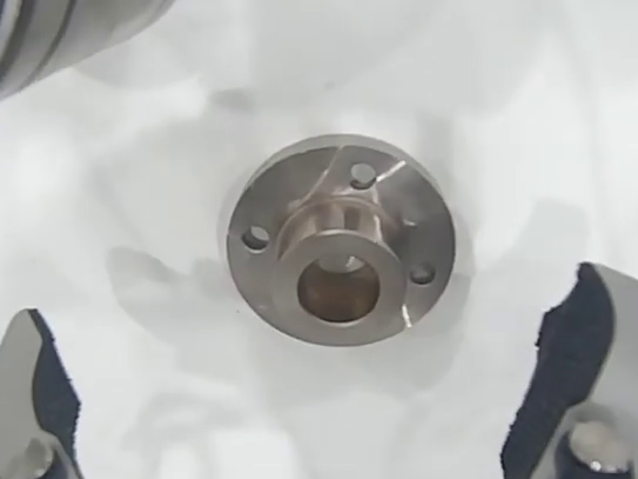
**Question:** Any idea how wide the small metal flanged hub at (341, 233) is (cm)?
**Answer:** 5.5 centimeters

